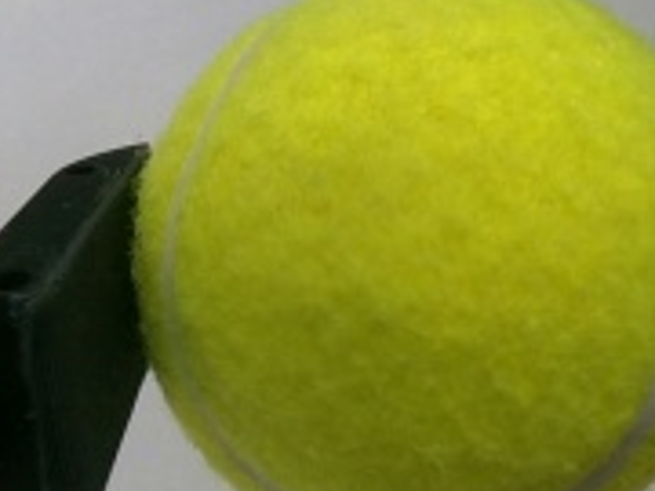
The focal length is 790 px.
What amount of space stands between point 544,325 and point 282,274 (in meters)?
0.027

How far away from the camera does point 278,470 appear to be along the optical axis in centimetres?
8.8

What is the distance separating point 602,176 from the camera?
7.6cm

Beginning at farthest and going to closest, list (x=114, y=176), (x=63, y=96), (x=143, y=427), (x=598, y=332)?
1. (x=63, y=96)
2. (x=143, y=427)
3. (x=114, y=176)
4. (x=598, y=332)

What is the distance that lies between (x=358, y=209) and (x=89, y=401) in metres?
0.036

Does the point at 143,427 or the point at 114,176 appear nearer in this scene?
the point at 114,176

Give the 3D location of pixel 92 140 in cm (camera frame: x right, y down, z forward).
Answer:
(-7.8, -3.5, 26.8)

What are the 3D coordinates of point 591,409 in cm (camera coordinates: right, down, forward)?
(2.7, 1.7, 7.8)

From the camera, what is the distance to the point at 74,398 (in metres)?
0.082

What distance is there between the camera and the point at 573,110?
78mm

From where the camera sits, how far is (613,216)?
2.99 inches

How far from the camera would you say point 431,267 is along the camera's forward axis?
0.076 meters

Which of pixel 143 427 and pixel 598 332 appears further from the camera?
pixel 143 427

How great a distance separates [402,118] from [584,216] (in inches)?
0.79

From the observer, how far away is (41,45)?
0.294 meters

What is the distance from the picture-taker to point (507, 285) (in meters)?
0.076
